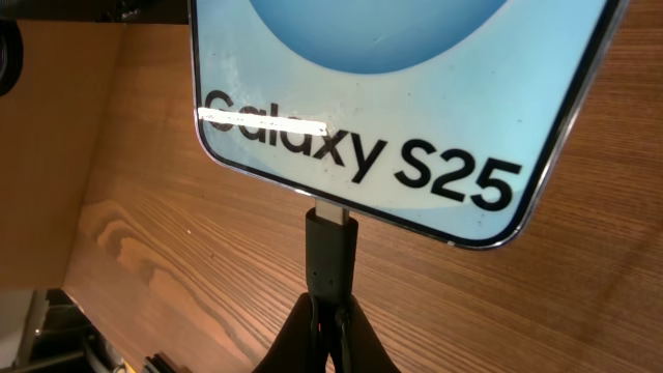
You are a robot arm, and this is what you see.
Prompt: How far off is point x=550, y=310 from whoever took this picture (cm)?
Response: 25.5 centimeters.

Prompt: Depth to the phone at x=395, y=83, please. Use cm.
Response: 5.5 centimeters.

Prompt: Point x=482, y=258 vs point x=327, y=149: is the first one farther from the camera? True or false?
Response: True.

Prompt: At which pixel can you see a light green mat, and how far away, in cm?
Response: Not in this picture.

